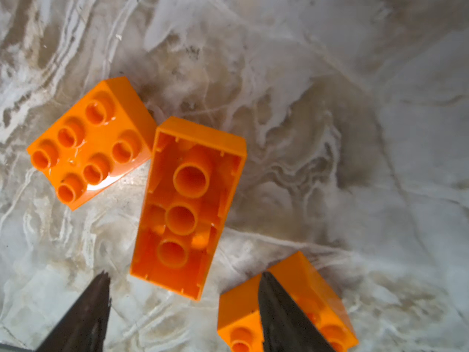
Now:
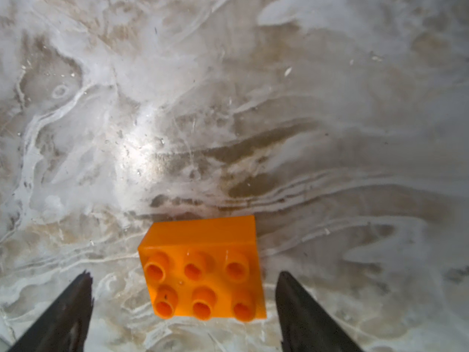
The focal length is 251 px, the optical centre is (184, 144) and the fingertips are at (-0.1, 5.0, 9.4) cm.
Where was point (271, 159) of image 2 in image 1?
[41, 9]
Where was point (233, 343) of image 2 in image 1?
[139, 206]
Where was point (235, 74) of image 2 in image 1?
out of view
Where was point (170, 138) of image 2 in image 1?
out of view
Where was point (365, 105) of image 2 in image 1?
out of view
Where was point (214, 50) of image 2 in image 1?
out of view
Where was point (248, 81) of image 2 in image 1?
out of view
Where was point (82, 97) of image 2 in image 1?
out of view
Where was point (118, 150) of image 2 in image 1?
out of view
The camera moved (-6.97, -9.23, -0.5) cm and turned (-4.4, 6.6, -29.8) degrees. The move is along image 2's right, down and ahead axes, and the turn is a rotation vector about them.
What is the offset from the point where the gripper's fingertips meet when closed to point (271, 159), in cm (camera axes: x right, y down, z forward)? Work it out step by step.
Same point in image 1: (41, 9)
Lens distortion: small
Corrected for the turn = (41, 9) rotated by (4.4, -6.6, 29.8) degrees = (96, -94)
Parallax in y = -94 - 159 = -253 px
Pixels from centre = -94 - 144 = -238 px
Depth = (focal length * move down - pixels from centre * move ahead) / parallax = (251 * (-9.23) - (-238) * (-0.5)) / (-253) = (-2316.73 - 119) / (-253) = -2435.73 / (-253) = 9.6 cm
Right of the camera = (x - centre x) * depth / focal length = (271 - 184) * 9.6 / 251 = 3.3 cm
Down from the camera = (y - centre y) * depth / focal length = (159 - 144) * 9.6 / 251 = 0.6 cm
From the fingertips = (right, down, depth) - fingertips = (3.3, 0.6, 9.6) - (-0.1, 5.0, 9.4) = (3.4, -4.4, 0.2) cm
Between the fingers? no
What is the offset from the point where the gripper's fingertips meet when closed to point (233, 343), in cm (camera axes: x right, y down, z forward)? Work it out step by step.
Same point in image 1: (139, 206)
Lens distortion: small
Corrected for the turn = (139, 206) rotated by (4.4, -6.6, 29.8) degrees = (90, 150)
Parallax in y = 150 - 343 = -193 px
Pixels from centre = 150 - 144 = 6 px
Depth = (focal length * move down - pixels from centre * move ahead) / parallax = (251 * (-9.23) - 6 * (-0.5)) / (-193) = (-2316.73 - (-3)) / (-193) = -2313.73 / (-193) = 12.0 cm
Right of the camera ~ 2.3 cm
Down from the camera ~ 8.9 cm
From the fingertips = (right, down, depth) - fingertips = (2.3, 8.9, 12.0) - (-0.1, 5.0, 9.4) = (2.4, 3.9, 2.6) cm
Between the fingers? no
